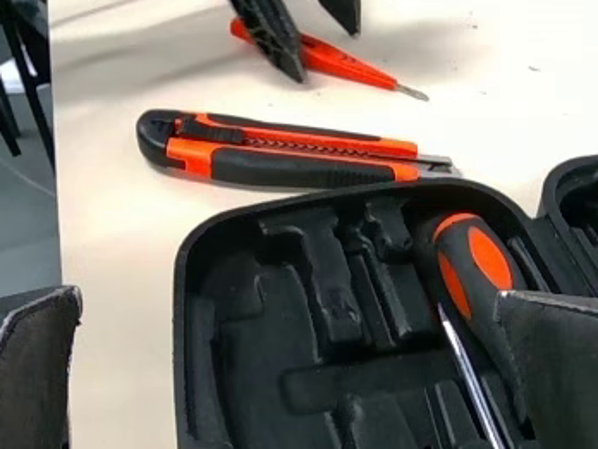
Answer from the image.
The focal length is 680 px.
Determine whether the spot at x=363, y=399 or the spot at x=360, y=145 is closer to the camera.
the spot at x=363, y=399

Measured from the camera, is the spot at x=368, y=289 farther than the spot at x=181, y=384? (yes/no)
yes

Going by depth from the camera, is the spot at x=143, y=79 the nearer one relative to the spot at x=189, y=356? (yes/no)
no

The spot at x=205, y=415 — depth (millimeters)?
213 mm

